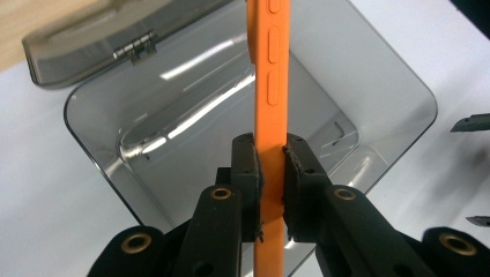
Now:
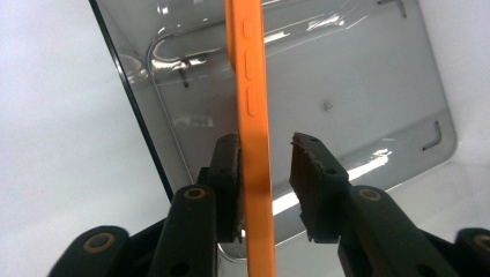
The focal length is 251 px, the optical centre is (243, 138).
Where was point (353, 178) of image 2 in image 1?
hidden
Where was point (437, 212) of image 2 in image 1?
[365, 186]
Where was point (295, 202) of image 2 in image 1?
hidden
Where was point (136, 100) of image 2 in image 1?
[116, 182]
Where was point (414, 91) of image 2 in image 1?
[310, 108]
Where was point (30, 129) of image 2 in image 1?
[47, 227]
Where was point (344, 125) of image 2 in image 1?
hidden
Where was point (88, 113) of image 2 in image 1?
[85, 202]
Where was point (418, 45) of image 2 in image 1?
[301, 77]
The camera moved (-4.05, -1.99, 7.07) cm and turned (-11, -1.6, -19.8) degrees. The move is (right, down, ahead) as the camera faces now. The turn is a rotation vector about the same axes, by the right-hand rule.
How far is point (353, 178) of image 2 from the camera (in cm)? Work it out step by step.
In image 1: hidden, so can't triangulate
Depth ≈ 19.6 cm
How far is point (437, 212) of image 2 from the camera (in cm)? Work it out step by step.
In image 1: (365, 186)
Lens distortion: small
Corrected for the turn = (365, 186) rotated by (11, 1.6, 19.8) degrees = (354, 177)
Shift in x = 354 − 437 = -83 px
Pixels from centre = 354 − 243 = 111 px
Depth = (focal length × move right − pixels from centre × move ahead) / shift = (251 × (-4.05) − 111 × 7.07) / (-83) = (-1016.55 − 784.77) / (-83) = -1801.32 / (-83) = 21.7 cm
